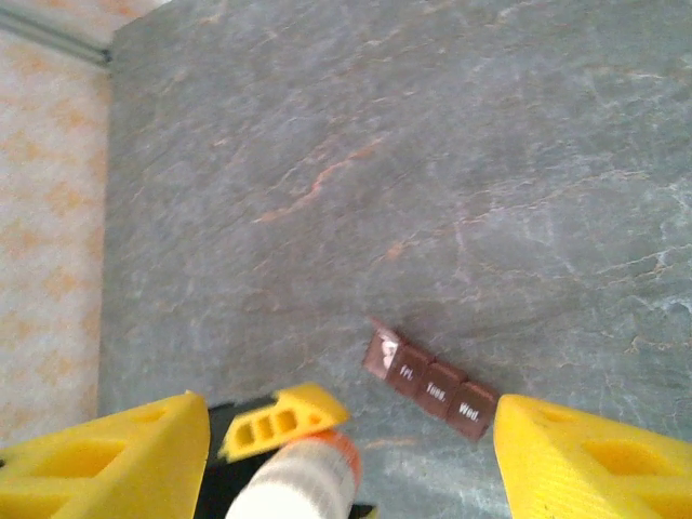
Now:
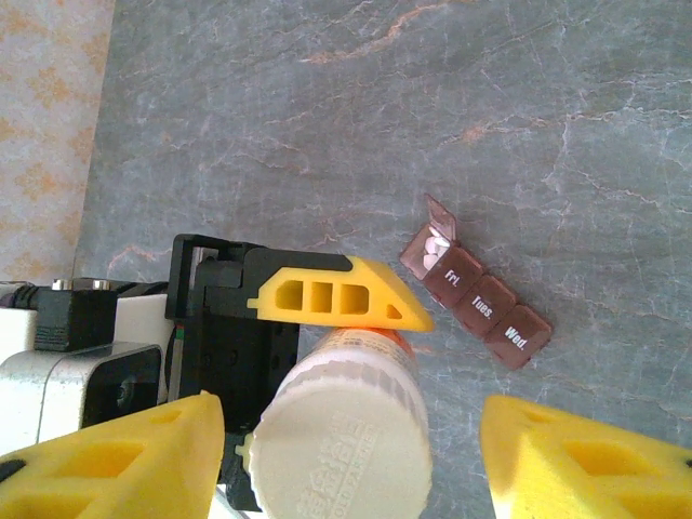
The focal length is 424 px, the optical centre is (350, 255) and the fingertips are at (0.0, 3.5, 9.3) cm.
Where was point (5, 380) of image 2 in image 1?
out of view
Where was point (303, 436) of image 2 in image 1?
out of view
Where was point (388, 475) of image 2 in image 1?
out of view
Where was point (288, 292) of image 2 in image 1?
[242, 433]
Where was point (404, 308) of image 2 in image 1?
[321, 413]
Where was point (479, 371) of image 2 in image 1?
[456, 448]
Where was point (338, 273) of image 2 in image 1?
[271, 406]
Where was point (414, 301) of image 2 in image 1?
[334, 405]
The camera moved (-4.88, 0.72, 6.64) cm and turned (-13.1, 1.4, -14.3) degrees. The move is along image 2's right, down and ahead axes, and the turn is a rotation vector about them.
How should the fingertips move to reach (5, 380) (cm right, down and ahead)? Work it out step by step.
Same point in image 1: out of view, so can't triangulate
Depth ≈ 9.8 cm
Right of the camera = (x - centre x) * depth / focal length = (5 - 350) * 9.8 / 424 = -8.0 cm
Down from the camera = (y - centre y) * depth / focal length = (380 - 255) * 9.8 / 424 = 2.9 cm
Offset = (right, down, depth) - fingertips = (-8.0, 2.9, 9.8) - (0.0, 3.5, 9.3) = (-8.0, -0.6, 0.5) cm
Between the fingers? no
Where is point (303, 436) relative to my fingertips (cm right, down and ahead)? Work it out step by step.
Same point in image 1: out of view, so can't triangulate
Depth ≈ 8.9 cm
Right of the camera = (x - centre x) * depth / focal length = (303 - 350) * 8.9 / 424 = -1.0 cm
Down from the camera = (y - centre y) * depth / focal length = (436 - 255) * 8.9 / 424 = 3.8 cm
Offset = (right, down, depth) - fingertips = (-1.0, 3.8, 8.9) - (0.0, 3.5, 9.3) = (-1.0, 0.3, -0.4) cm
Between the fingers? yes
